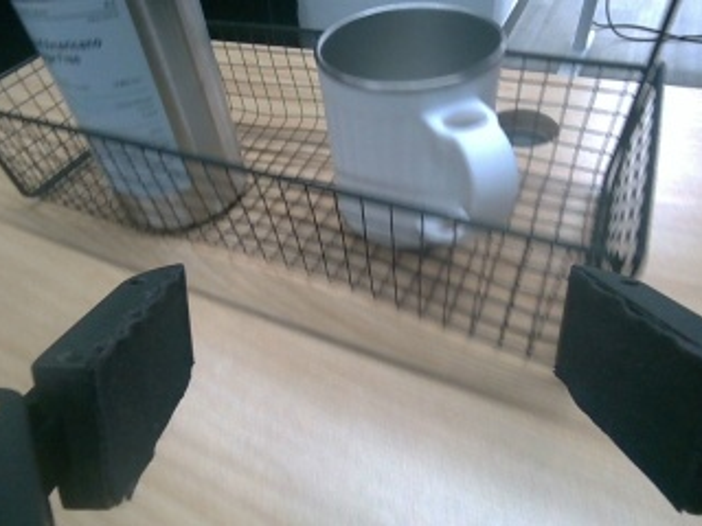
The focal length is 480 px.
### Could you estimate how far the point at column 154, row 255 is from the camera? Reply in plain English.
Somewhere near 288 mm.

### Which of the point at column 586, row 139 and the point at column 560, row 220 is at the greater distance from the camera? Reply in plain English.
Probably the point at column 586, row 139.

### which of the point at column 569, row 318 and the point at column 360, row 413 does the camera see from farther away
Reply in plain English.
The farther one is the point at column 360, row 413.

### The point at column 687, row 467 and the point at column 369, row 200: which is further from the camera? Reply in plain English.
The point at column 369, row 200 lies farther out.

### what's the real distance the point at column 687, row 467 to the point at column 560, row 220
Reply in plain English.
That's roughly 225 mm.

